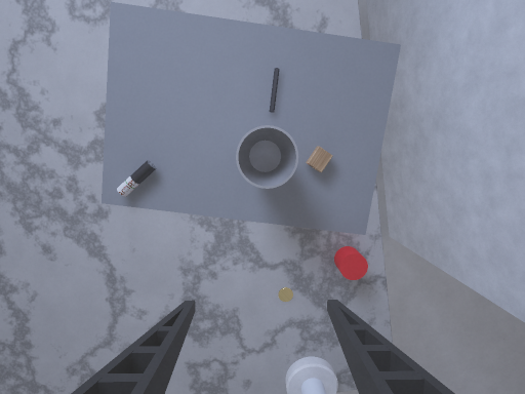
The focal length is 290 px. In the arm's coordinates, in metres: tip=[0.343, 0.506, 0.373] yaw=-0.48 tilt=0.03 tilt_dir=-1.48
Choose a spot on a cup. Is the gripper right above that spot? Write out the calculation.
Cup: at (267, 156)
Spot straight below the gripper: (257, 196)
Gap right in the picture ≈ 0.015 m
Gap up in the picture ≈ 0.063 m
Picture right, in the arm's axes = (cos(yaw), sin(yaw)) = (cos(-0.48), sin(-0.48)) = (0.887, -0.462)
Picture up, in the arm's axes = (-sin(yaw), cos(yaw)) = (0.462, 0.887)
Move = gap right × picture right + gap up × picture up = 0.015 × (0.887, -0.462) + 0.063 × (0.462, 0.887) = (0.042, 0.049) m
Goal = tip + move = (0.343, 0.506) + (0.042, 0.049) = (0.385, 0.555) m
Length of the move = √(0.042² + 0.049²) = 0.065 m
Lined up (within 0.02 m)? 0.065 ≥ 0.02, so no
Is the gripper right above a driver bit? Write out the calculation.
Driver bit: at (274, 89)
Spot straight below the gripper: (257, 196)
Gap right in the picture ≈ 0.026 m
Gap up in the picture ≈ 0.162 m
Picture right, in the arm's axes = (cos(yaw), sin(yaw)) = (cos(-0.48), sin(-0.48)) = (0.887, -0.462)
Picture up, in the arm's axes = (-sin(yaw), cos(yaw)) = (0.462, 0.887)
Move = gap right × picture right + gap up × picture up = 0.026 × (0.887, -0.462) + 0.162 × (0.462, 0.887) = (0.098, 0.132) m
Goal = tip + move = (0.343, 0.506) + (0.098, 0.132) = (0.441, 0.638) m
Length of the move = √(0.098² + 0.132²) = 0.164 m
Lined up (within 0.02 m)? 0.164 ≥ 0.02, so no
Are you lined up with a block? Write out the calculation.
Block: at (319, 159)
Spot straight below the gripper: (257, 196)
Gap right in the picture ≈ 0.094 m
Gap up in the picture ≈ 0.058 m
Picture right, in the arm's axes = (cos(yaw), sin(yaw)) = (cos(-0.48), sin(-0.48)) = (0.887, -0.462)
Picture up, in the arm's axes = (-sin(yaw), cos(yaw)) = (0.462, 0.887)
Move = gap right × picture right + gap up × picture up = 0.094 × (0.887, -0.462) + 0.058 × (0.462, 0.887) = (0.110, 0.008) m
Goal = tip + move = (0.343, 0.506) + (0.110, 0.008) = (0.453, 0.514) m
Length of the move = √(0.110² + 0.008²) = 0.110 m
Lined up (within 0.02 m)? 0.110 ≥ 0.02, so no
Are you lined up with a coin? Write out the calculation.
Coin: at (285, 294)
Spot straight below the gripper: (257, 196)
Gap right in the picture ≈ 0.046 m
Gap up in the picture ≈ -0.170 m
Picture right, in the arm's axes = (cos(yaw), sin(yaw)) = (cos(-0.48), sin(-0.48)) = (0.887, -0.462)
Picture up, in the arm's axes = (-sin(yaw), cos(yaw)) = (0.462, 0.887)
Move = gap right × picture right + gap up × picture up = 0.046 × (0.887, -0.462) + (-0.170) × (0.462, 0.887) = (-0.038, -0.172) m
Goal = tip + move = (0.343, 0.506) + (-0.038, -0.172) = (0.305, 0.334) m
Length of the move = √((-0.038)² + (-0.172)²) = 0.176 m
Lined up (within 0.02 m)? 0.176 ≥ 0.02, so no
